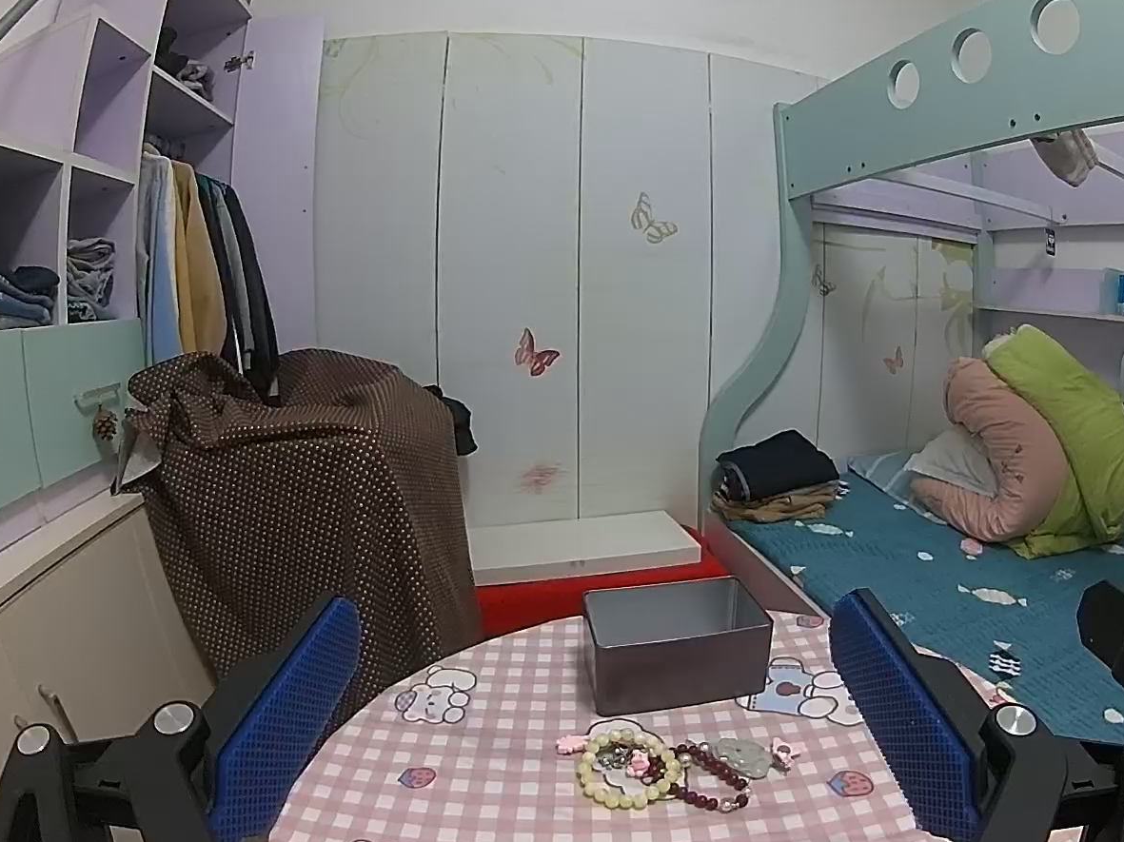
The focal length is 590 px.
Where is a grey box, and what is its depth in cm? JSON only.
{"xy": [689, 642], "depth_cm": 42.7}
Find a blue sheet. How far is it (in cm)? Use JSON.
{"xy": [958, 603], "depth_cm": 106.0}
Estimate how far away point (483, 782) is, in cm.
35.6
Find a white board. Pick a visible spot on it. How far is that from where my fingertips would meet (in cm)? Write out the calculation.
Where the fingertips would meet: at (600, 585), depth ≈ 13.1 cm
White board: at (646, 222), depth ≈ 166.3 cm
Forward = object depth − fingertip depth = 166.3 − 13.1 = 153.2 cm
Right of the fingertips ≈ 13.3 cm
Down from the fingertips ≈ -65.4 cm
Distance = √(forward² + right² + down²) = √(153.2² + 13.3² + (-65.4)²) = 167.1 cm
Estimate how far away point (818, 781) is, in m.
0.338
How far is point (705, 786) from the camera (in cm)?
34.9
